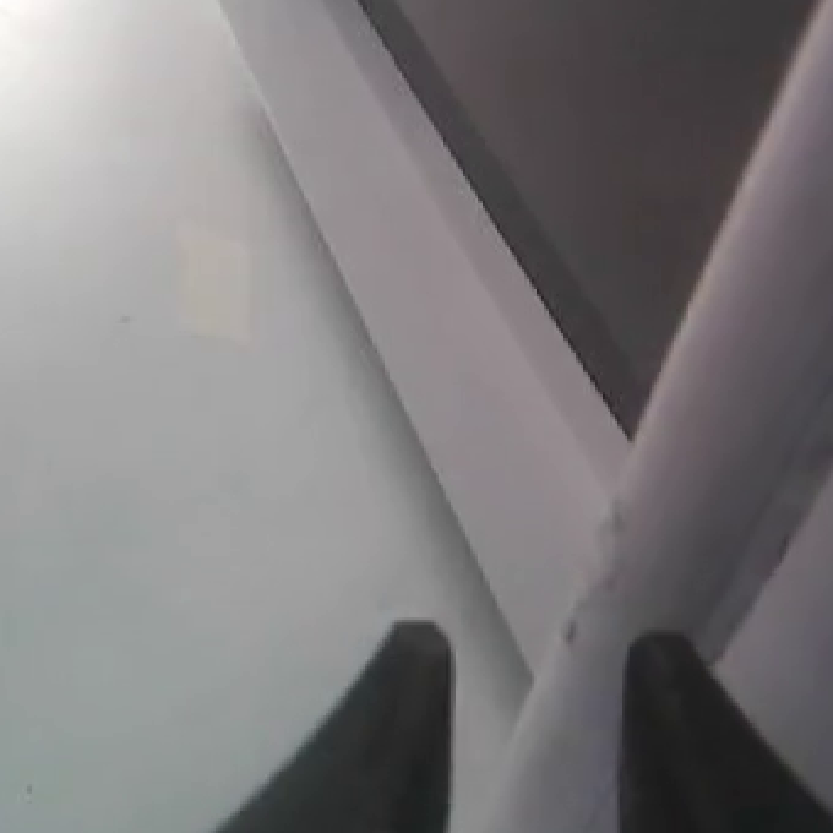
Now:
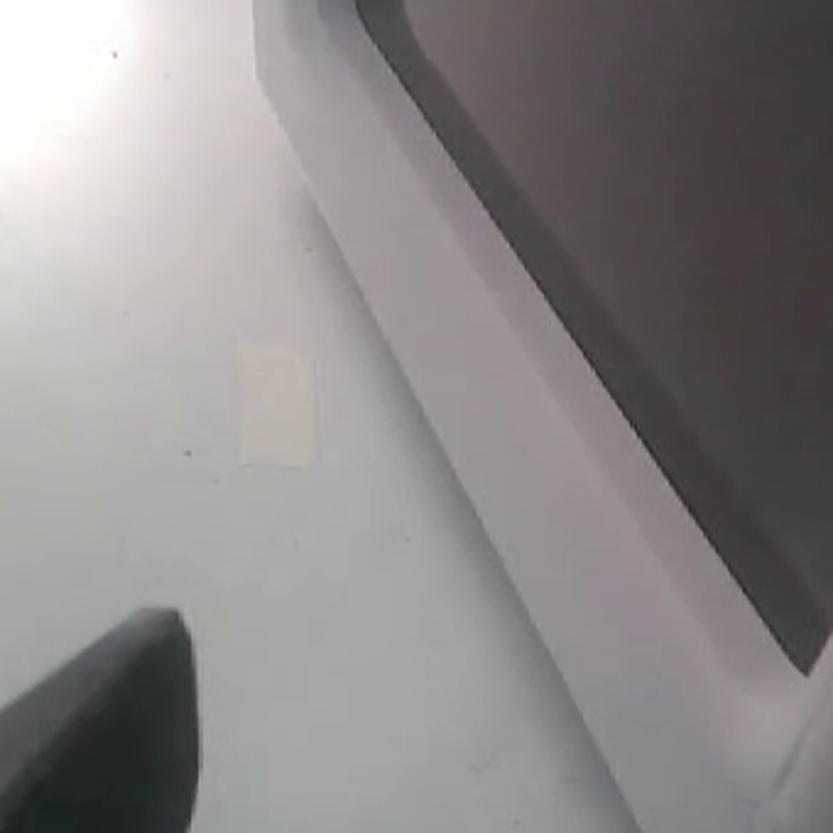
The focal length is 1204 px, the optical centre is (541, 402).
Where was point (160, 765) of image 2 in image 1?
on the gripper
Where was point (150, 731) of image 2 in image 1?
on the gripper
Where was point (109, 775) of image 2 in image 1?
on the gripper
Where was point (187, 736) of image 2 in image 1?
on the gripper
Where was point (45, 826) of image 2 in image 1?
on the gripper
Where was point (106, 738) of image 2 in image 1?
on the gripper
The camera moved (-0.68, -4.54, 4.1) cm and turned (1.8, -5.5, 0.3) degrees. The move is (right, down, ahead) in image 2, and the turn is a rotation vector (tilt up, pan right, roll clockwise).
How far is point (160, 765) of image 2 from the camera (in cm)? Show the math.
Match in image 1: it moves with the camera, so can't triangulate
Estimated depth ≈ 10.8 cm
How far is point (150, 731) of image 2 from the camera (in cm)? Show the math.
Match in image 1: it moves with the camera, so can't triangulate
Estimated depth ≈ 10.5 cm
